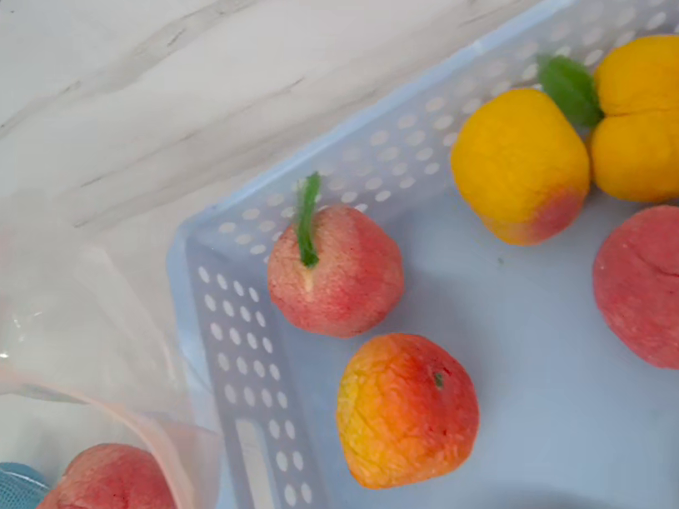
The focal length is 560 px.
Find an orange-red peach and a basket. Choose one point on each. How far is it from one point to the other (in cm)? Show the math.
Orange-red peach: at (404, 411), depth ~ 23.2 cm
Basket: at (213, 374), depth ~ 25.2 cm
Offset in the image plane ~ 8.4 cm
Depth offset = 25.2 - 23.2 = 2.0 cm
Straight-line distance = sqrt(offset in the image plane**2 + depth offset**2) = sqrt(8.4**2 + 2.0**2) = 8.6 cm
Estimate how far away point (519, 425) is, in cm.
26.1
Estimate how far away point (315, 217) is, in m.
0.280
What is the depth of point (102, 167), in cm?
44.6
